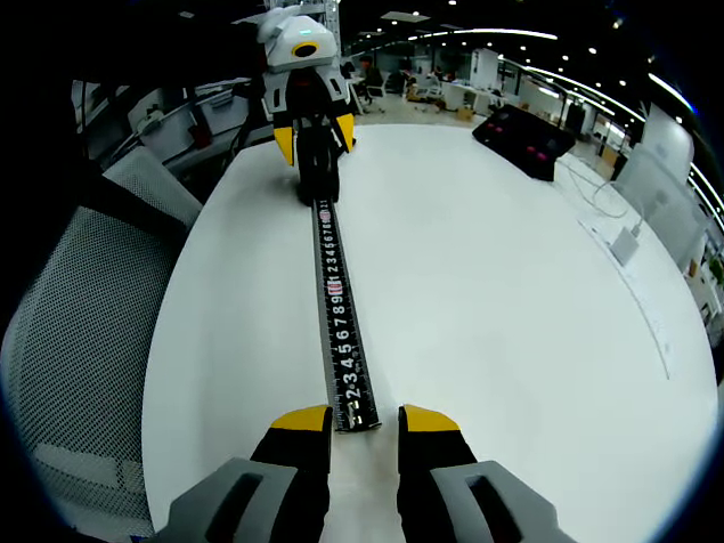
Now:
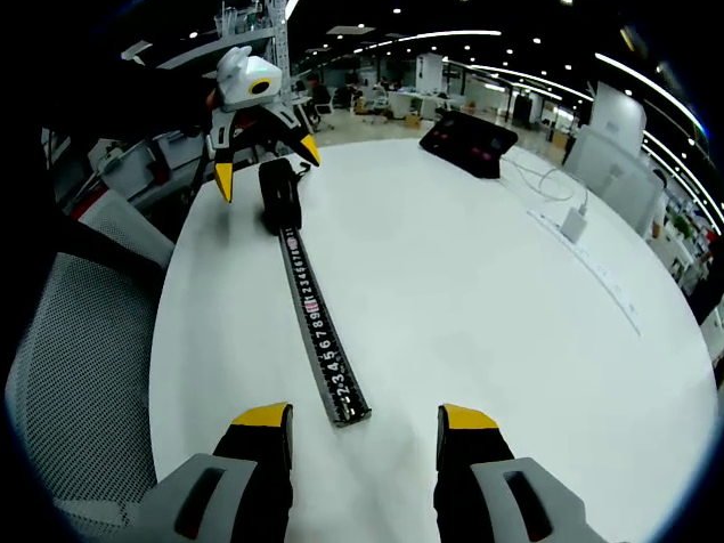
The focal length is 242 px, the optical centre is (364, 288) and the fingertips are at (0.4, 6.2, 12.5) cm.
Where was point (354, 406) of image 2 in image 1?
[362, 414]
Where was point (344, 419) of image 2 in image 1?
[348, 427]
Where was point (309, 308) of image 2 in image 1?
[332, 290]
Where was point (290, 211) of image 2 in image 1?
[327, 182]
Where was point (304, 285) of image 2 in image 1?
[331, 263]
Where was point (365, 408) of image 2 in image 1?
[375, 419]
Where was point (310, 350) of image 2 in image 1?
[325, 338]
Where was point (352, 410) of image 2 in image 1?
[360, 417]
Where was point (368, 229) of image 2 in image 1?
[409, 211]
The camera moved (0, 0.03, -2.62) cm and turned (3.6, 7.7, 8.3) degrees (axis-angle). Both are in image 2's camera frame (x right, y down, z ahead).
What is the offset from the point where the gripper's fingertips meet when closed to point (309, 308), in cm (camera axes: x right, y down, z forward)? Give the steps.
Match in image 1: (332, 290)
Lens distortion: small
Without the rotation = (332, 290) rotated by (-3.6, -7.7, -8.3) degrees = (300, 313)
Parallax in x = 300 - 309 = -9 px, too small to triangulate
Estimated depth: about 20.5 cm
Right of the camera = (x - centre x) * depth / focal length = (309 - 364) * 20.5 / 242 = -4.7 cm
Down from the camera = (y - centre y) * depth / focal length = (308 - 288) * 20.5 / 242 = 1.7 cm
Offset = (right, down, depth) - fingertips = (-4.7, 1.7, 20.5) - (0.4, 6.2, 12.5) = (-5.1, -4.5, 8.0) cm
If I closed now, would that point be between the fingertips? no
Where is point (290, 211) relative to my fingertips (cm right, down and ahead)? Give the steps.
Match in image 1: (327, 182)
Lens distortion: too large to triangulate
Estimated depth: about 27.2 cm
Right of the camera: about -8.9 cm
Down from the camera: about -9.2 cm
Offset = (right, down, depth) - fingertips = (-8.9, -9.2, 27.2) - (0.4, 6.2, 12.5) = (-9.3, -15.4, 14.7) cm
If I closed now, would that point be between the fingertips? no
